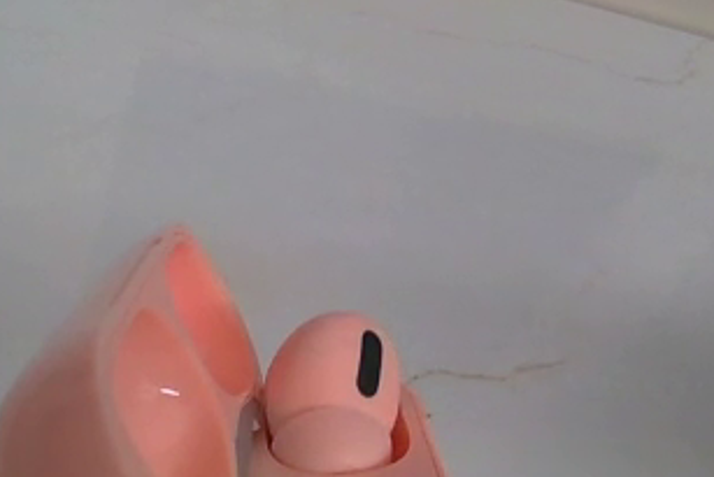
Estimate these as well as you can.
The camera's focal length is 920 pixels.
### For my lab report, what is the width of the seated earbud @ (333, 375)?
~1.3 cm.

### Camera distance of the seated earbud @ (333, 375)?
~8.9 cm.

